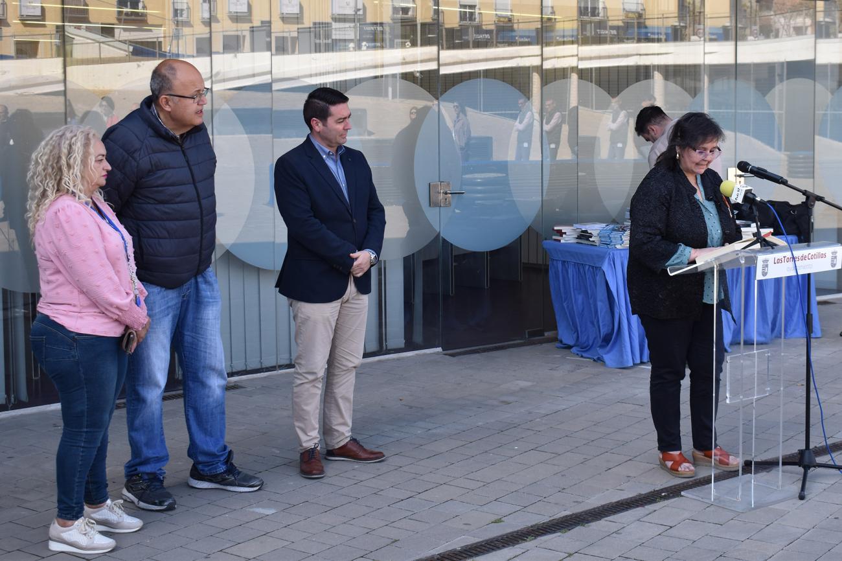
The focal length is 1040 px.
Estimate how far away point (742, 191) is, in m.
4.754
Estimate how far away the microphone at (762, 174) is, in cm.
485.5
